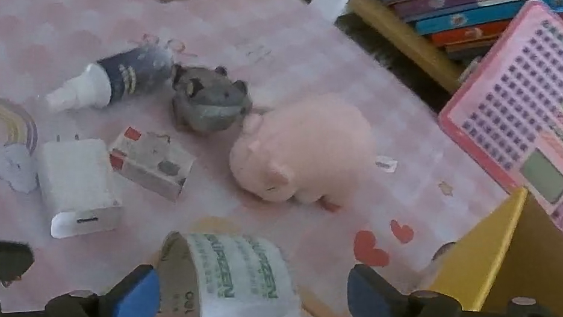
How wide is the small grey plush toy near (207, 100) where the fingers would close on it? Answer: 5.6 centimeters
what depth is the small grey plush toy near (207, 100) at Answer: 30.5 centimeters
